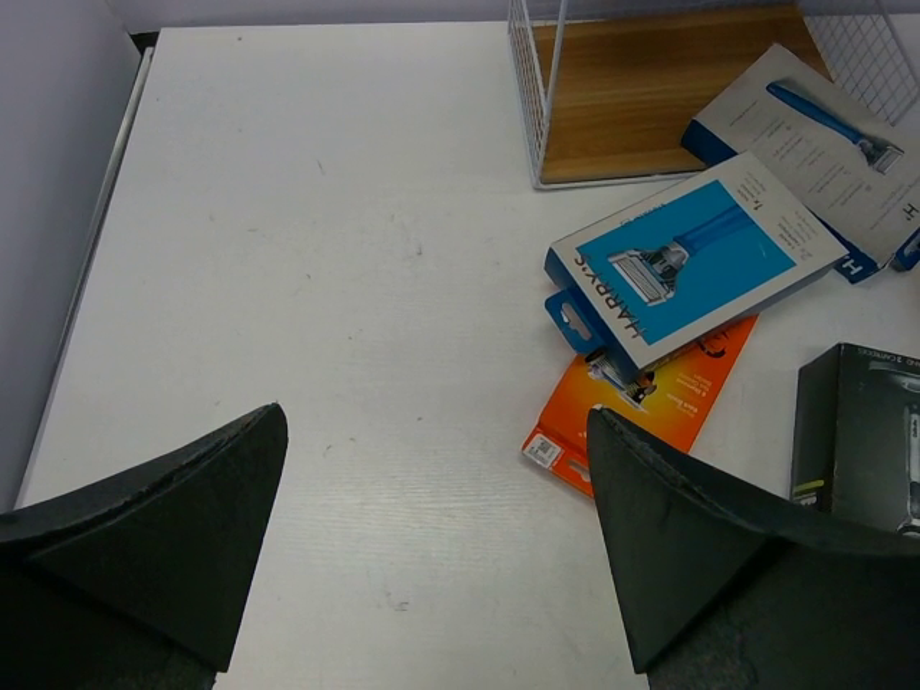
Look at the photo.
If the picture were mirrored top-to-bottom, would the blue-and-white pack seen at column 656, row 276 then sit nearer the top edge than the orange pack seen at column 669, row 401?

no

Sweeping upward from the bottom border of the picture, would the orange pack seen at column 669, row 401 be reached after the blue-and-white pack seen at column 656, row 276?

no

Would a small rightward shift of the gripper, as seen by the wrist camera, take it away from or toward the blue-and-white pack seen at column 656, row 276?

toward

